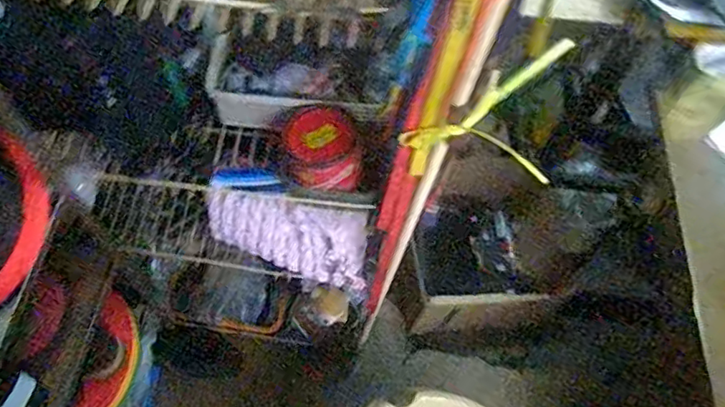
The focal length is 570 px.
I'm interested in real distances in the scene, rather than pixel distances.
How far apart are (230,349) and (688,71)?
0.942 meters

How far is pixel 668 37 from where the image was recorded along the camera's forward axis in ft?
2.959

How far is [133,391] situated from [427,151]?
782 millimetres

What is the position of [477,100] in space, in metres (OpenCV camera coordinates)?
(0.111, -0.101, 0.593)

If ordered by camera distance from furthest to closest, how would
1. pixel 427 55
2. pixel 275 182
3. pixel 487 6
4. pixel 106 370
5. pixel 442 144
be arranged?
1. pixel 106 370
2. pixel 275 182
3. pixel 442 144
4. pixel 427 55
5. pixel 487 6

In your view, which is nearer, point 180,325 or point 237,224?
point 237,224

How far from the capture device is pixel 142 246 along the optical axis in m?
1.041

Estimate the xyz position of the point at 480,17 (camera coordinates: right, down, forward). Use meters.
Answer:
(0.094, -0.153, 0.496)

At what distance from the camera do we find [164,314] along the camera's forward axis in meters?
1.086

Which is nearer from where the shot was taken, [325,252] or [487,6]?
[487,6]

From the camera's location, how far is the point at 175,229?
106.4 centimetres

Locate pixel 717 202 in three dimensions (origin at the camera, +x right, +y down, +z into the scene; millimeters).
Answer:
(486, 1, 855)

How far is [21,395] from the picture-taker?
71.0cm

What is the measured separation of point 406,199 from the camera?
725 millimetres

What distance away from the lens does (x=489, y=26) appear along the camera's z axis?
51.0 cm

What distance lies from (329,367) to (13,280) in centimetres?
77.7

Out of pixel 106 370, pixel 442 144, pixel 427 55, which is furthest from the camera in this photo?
pixel 106 370

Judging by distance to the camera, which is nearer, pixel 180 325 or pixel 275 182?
pixel 275 182

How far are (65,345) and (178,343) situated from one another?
339mm

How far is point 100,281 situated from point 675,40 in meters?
0.933

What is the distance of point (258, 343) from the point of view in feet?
3.958

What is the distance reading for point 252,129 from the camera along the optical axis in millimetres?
827

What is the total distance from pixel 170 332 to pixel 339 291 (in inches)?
15.06
